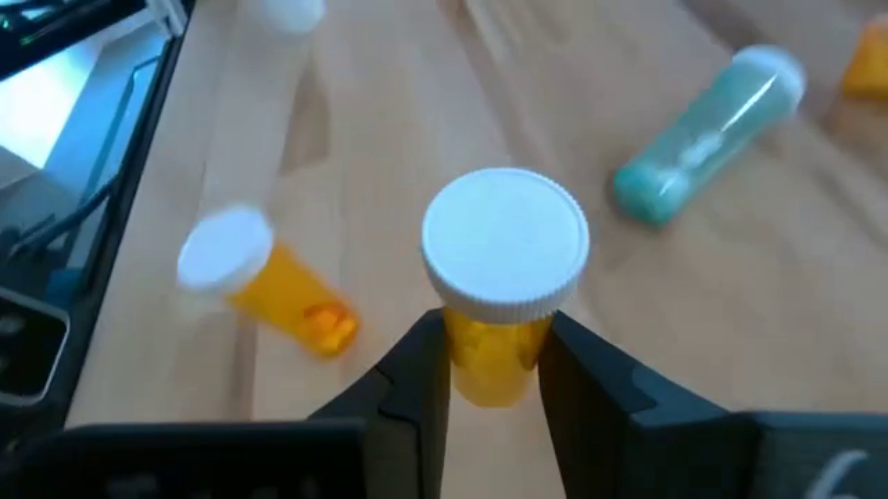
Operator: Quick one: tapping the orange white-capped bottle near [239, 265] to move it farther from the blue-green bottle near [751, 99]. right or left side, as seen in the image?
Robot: right
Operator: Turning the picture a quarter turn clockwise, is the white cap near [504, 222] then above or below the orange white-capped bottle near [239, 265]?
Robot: below
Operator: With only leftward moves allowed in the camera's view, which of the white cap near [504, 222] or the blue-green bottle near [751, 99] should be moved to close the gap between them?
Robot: the blue-green bottle
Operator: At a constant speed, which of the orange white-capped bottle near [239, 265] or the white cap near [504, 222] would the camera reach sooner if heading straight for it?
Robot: the white cap
